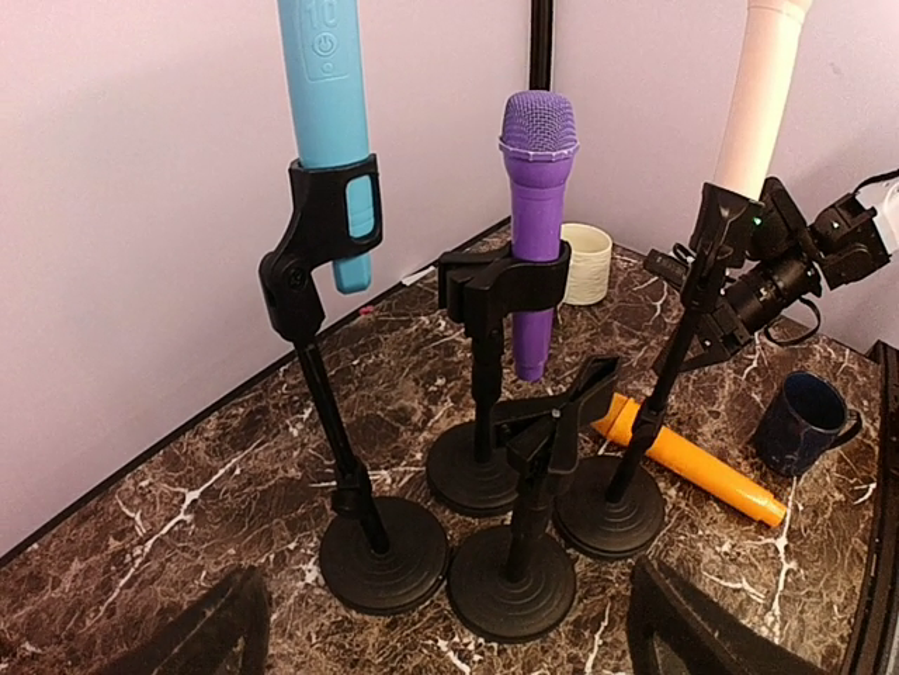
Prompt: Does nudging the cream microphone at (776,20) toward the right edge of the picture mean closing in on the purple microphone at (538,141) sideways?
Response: no

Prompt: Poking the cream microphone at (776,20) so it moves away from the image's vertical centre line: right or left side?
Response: left

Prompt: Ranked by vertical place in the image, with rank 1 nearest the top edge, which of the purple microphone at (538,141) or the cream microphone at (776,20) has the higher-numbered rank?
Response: the purple microphone

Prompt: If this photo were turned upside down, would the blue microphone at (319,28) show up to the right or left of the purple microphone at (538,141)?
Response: right

